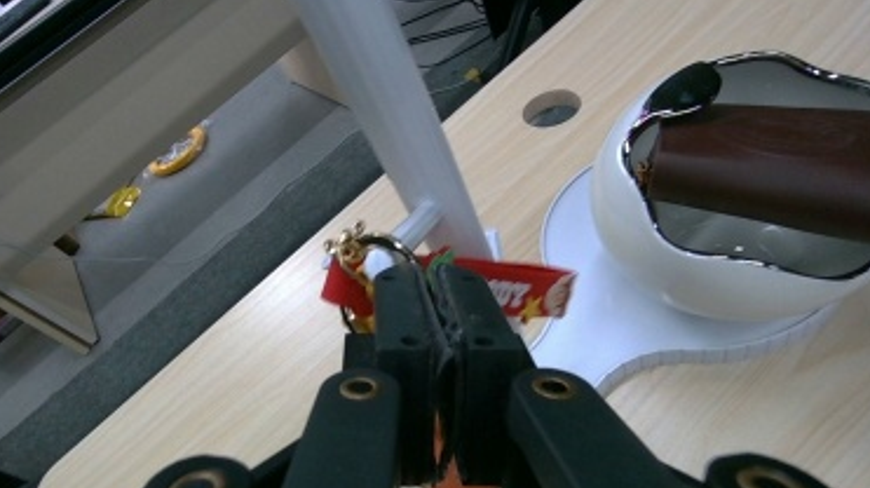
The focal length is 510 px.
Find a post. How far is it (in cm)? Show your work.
Pixel: (381, 95)
Endpoints: (364, 135), (433, 104)
Apparent size = √((433 − 364)² + (135 − 104)²) = 76 px
Real size ≈ 1.9 cm
Depth = focal length × real size ÷ apparent size = 510 × 1.9 ÷ 76 = 12.8 cm
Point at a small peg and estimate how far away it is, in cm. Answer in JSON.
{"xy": [420, 219], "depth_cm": 14.5}
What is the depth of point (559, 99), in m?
0.464
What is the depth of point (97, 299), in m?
1.824
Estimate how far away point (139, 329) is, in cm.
161.9
